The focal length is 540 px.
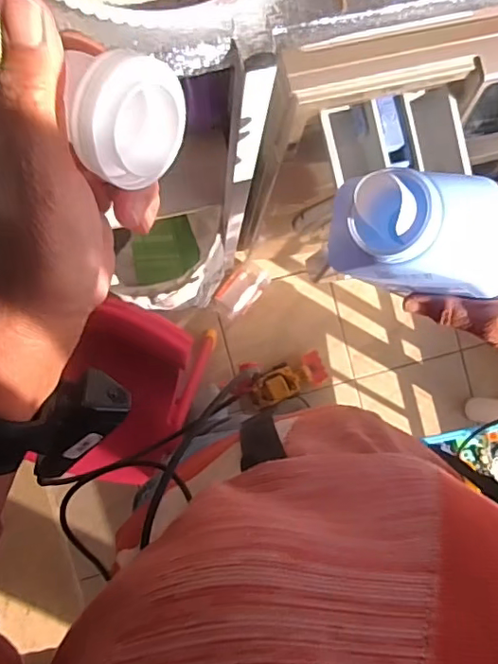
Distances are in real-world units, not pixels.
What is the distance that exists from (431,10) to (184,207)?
455mm

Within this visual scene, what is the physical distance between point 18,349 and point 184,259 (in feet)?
3.18

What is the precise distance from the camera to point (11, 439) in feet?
0.94

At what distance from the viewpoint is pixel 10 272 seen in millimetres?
231

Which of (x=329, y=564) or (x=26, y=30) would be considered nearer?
(x=26, y=30)

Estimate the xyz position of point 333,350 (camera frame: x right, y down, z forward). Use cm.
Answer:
(22.0, 5.2, 138.5)

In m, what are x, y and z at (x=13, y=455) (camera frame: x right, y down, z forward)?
(-0.127, 0.068, 0.297)

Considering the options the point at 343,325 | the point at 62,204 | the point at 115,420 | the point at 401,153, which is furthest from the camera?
the point at 343,325

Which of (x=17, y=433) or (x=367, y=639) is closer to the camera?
(x=367, y=639)

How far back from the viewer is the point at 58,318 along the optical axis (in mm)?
248

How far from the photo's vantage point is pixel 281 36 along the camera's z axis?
0.44m

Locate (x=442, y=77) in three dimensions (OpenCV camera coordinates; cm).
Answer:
(20.9, -27.1, 59.7)

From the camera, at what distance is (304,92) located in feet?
1.88

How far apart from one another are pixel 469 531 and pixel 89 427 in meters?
0.21

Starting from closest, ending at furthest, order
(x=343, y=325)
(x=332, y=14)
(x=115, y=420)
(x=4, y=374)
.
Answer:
(x=4, y=374) < (x=115, y=420) < (x=332, y=14) < (x=343, y=325)

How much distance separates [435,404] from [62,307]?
131.5 cm

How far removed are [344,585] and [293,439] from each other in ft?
0.65

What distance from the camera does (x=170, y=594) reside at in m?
0.23

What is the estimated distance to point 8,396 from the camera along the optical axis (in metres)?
0.26

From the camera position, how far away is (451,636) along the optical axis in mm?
206

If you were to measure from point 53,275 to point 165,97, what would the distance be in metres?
0.08

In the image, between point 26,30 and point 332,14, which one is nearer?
point 26,30

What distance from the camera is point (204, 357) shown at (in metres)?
1.28
